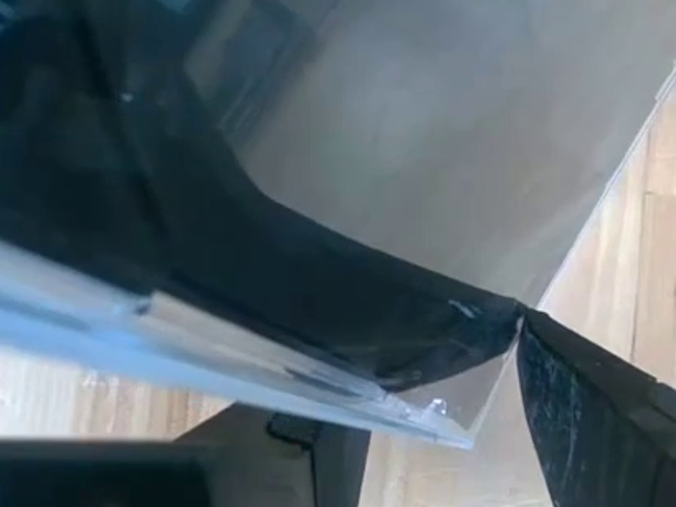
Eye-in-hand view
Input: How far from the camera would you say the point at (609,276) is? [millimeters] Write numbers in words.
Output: One hundred thirteen millimetres.
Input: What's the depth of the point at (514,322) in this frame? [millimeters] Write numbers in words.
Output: One hundred ten millimetres.
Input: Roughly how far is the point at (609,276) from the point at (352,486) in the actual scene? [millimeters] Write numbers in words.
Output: Seventy-one millimetres.
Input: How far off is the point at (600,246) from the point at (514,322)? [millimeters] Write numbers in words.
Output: Twenty-seven millimetres.
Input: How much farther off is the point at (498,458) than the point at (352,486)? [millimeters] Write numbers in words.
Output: Twenty-three millimetres.
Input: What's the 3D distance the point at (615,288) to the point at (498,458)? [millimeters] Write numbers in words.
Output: Forty-five millimetres.
